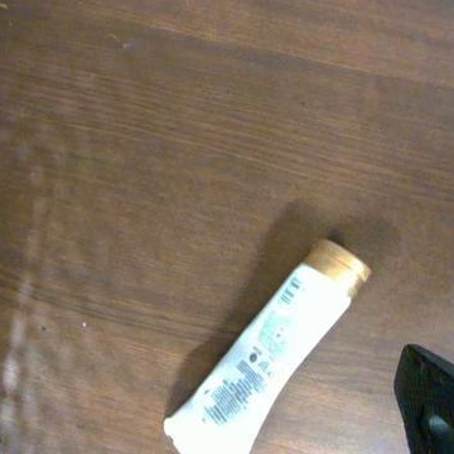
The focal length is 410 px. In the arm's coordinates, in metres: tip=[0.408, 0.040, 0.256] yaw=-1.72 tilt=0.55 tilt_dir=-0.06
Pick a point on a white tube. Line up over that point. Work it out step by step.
White tube: pixel (215, 424)
Where the gripper would land: (213, 294)
Offset right in the image ≈ 0.002 m
Offset up in the image ≈ -0.097 m
Image right, in the arm's axes = (cos(yaw), sin(yaw)) = (cos(-1.72), sin(-1.72)) = (-0.149, -0.989)
Image up, in the arm's axes = (-sin(yaw), cos(yaw)) = (0.989, -0.149)
Move = offset right × image right + offset up × image up = 0.002 × (-0.149, -0.989) + (-0.097) × (0.989, -0.149) = (-0.096, 0.012) m
New position = tip + move = (0.408, 0.040) + (-0.096, 0.012) = (0.312, 0.052) m
Distance to move = √((-0.096)² + 0.012²) = 0.097 m
Lined up to begin with (within 0.02 m)? 0.097 ≥ 0.02, so no
